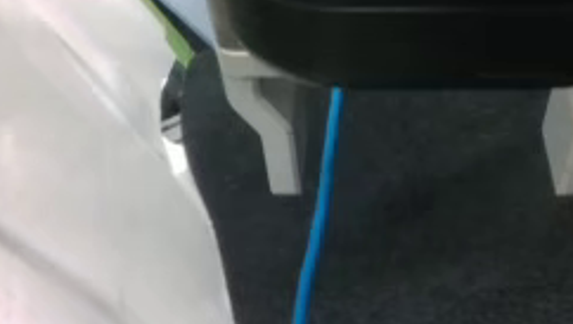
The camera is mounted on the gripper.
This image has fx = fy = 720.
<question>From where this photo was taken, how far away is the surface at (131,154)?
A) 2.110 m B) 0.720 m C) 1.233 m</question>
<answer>B)</answer>
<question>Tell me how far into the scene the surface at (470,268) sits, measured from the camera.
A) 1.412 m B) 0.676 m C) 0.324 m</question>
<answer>B)</answer>
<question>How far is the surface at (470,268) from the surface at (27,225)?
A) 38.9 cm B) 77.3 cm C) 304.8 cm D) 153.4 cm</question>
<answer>A)</answer>
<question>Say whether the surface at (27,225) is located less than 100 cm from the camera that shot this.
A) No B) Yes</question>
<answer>B)</answer>
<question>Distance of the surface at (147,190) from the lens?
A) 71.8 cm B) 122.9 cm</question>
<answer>A)</answer>
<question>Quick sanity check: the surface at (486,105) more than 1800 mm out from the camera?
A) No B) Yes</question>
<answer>A)</answer>
